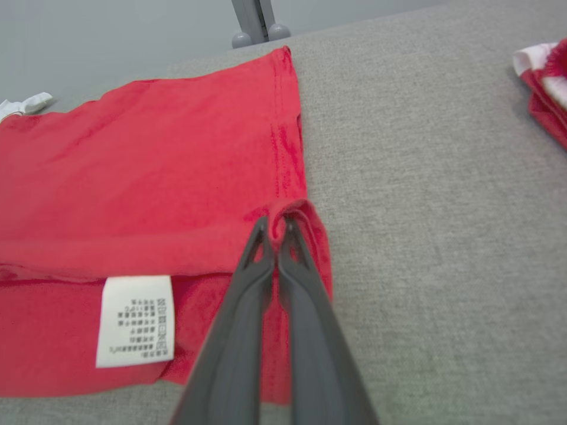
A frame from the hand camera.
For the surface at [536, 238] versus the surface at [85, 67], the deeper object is the surface at [85, 67].
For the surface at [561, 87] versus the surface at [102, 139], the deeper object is the surface at [102, 139].
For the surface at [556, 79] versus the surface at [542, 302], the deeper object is the surface at [556, 79].
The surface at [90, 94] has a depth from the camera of 27.9 centimetres.
